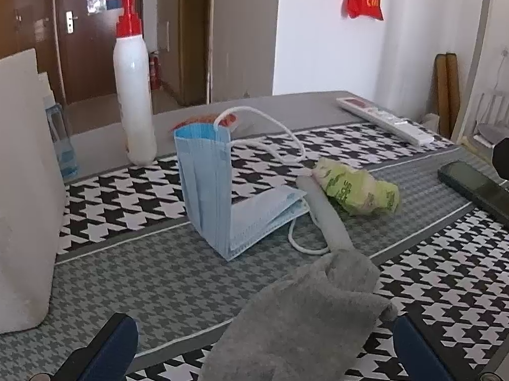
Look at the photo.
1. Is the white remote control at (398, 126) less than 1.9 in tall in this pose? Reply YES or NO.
YES
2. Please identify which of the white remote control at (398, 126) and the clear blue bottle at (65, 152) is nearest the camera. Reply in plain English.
The clear blue bottle is closer to the camera.
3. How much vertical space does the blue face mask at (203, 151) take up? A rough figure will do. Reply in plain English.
I'd say 4 in.
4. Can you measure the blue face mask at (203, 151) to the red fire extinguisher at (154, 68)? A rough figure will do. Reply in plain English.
It comes to 142 in.
